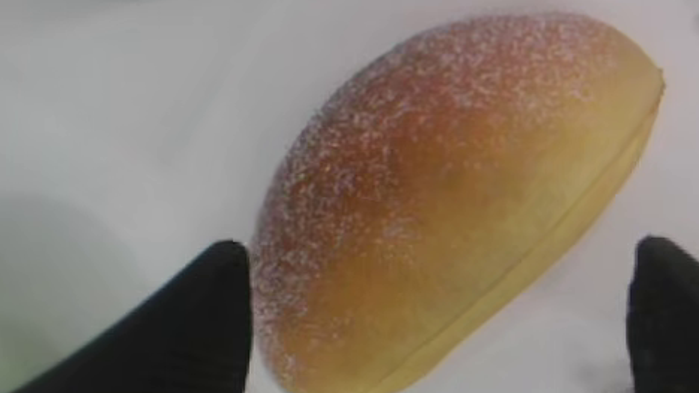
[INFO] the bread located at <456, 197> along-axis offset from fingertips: 26 millimetres
